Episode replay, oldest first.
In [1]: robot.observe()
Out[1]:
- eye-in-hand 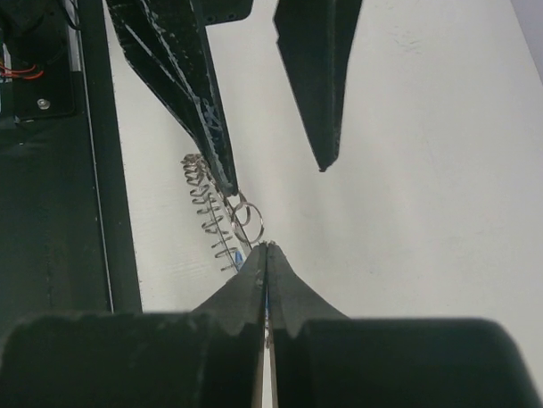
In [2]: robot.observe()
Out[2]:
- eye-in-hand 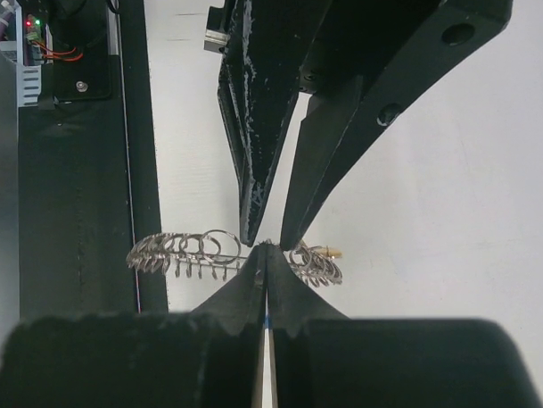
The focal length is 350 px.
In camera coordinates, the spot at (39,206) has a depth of 417 mm.
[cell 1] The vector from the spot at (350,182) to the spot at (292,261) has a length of 142 mm.
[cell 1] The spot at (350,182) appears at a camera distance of 500 mm.
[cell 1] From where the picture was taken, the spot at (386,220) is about 495 mm away.
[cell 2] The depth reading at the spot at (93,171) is 435 mm.
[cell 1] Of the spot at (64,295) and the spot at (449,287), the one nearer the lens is the spot at (64,295).
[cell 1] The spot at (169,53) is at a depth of 116 mm.
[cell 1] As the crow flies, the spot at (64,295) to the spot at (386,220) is 424 mm.
